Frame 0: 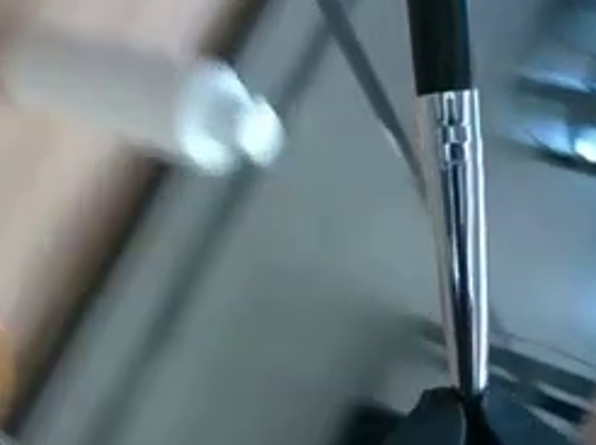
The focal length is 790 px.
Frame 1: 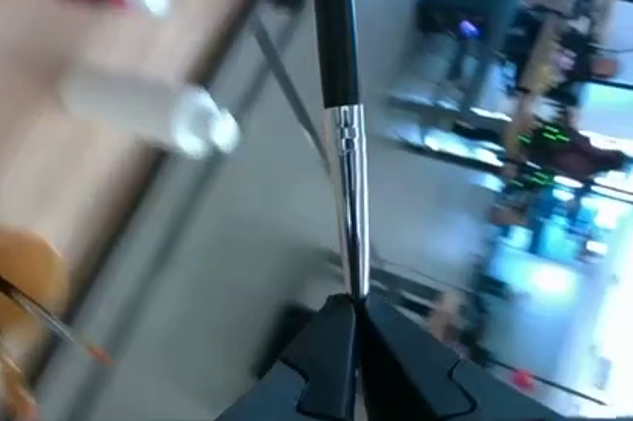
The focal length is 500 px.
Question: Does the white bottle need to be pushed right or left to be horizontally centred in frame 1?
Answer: right

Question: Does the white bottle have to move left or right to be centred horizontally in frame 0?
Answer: right

